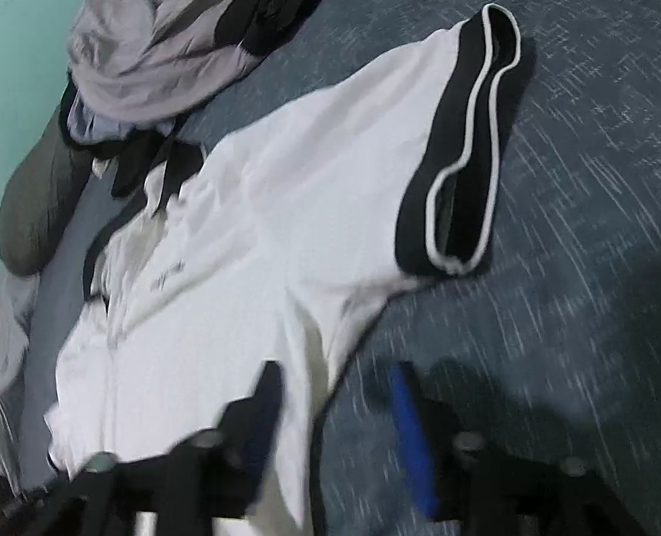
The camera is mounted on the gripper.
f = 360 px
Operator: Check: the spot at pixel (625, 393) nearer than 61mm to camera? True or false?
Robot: False
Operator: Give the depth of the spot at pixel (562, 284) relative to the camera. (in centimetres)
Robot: 11.2
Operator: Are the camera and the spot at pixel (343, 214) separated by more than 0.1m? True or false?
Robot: True
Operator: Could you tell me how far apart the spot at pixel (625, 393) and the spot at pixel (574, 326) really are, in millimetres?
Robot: 32
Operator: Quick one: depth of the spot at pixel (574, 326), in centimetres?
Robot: 10.5
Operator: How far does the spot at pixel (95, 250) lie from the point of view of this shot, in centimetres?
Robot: 43.2
